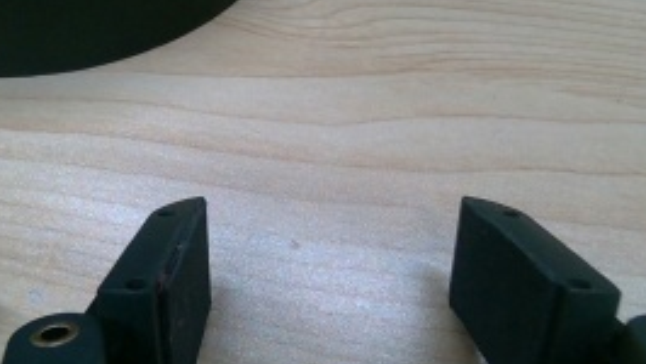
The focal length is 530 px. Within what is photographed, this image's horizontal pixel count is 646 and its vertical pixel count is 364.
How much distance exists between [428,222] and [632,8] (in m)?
0.10

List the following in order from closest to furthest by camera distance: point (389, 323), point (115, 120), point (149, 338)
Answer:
point (149, 338), point (389, 323), point (115, 120)

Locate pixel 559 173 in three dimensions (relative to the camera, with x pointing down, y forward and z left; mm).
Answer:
(-2, 130, -56)

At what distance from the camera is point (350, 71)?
0.14 m

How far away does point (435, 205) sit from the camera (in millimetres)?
123

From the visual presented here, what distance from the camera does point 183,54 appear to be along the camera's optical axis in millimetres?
145

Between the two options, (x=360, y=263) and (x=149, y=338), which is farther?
(x=360, y=263)

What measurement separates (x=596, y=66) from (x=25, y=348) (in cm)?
15.1

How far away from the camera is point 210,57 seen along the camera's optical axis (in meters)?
0.14

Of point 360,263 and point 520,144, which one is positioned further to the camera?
point 520,144

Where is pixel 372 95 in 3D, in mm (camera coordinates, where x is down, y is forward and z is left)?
(-22, 140, -13)

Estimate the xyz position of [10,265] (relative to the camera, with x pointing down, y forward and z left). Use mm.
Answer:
(18, 108, 67)

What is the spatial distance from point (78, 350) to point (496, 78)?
124mm

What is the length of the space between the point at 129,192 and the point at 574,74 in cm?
11.9

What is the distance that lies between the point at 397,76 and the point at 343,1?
33 mm

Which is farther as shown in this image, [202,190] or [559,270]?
[202,190]

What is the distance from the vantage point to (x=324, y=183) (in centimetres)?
12.4

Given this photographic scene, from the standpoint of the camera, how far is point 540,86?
0.14m

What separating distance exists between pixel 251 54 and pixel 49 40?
0.05 metres

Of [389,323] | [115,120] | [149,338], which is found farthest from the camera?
[115,120]

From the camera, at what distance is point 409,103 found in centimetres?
13.9

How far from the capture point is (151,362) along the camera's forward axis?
0.212 ft

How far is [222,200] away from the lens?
12.0cm
